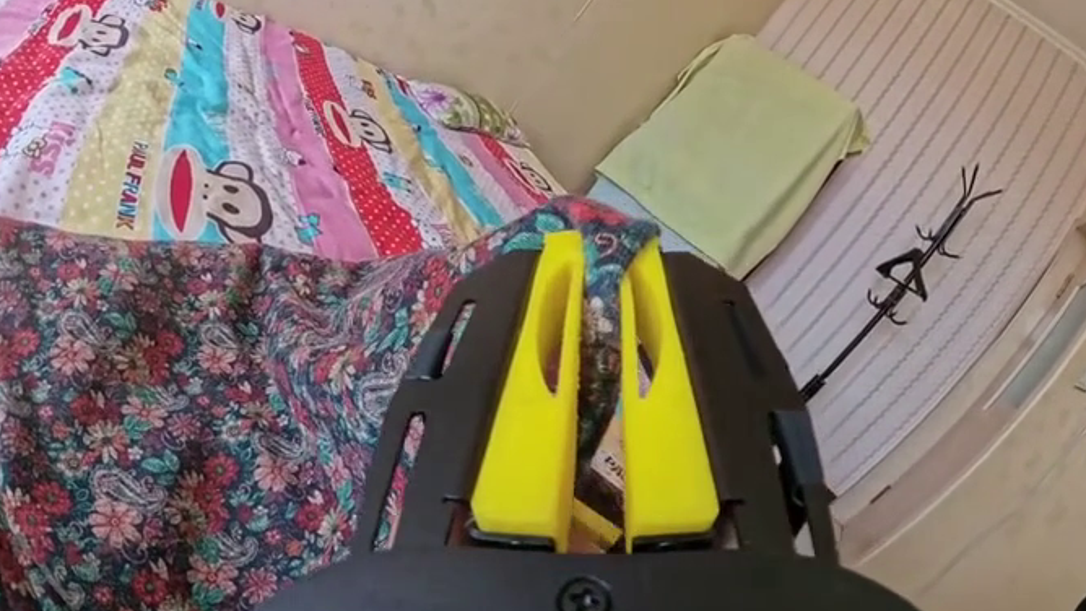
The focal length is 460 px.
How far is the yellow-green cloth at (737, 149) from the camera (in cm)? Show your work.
Actual size ≈ 82.5 cm
Edge pixels: (672, 91), (805, 210)
Size in pixels = √((805 - 672)² + (210 - 91)²) = 178 px
Distance = focal length × actual size / size in pixels = 460 × 82.5 / 178 = 213.2 cm
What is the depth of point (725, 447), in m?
0.07
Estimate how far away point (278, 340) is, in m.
0.35
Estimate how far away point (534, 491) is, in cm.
6.5
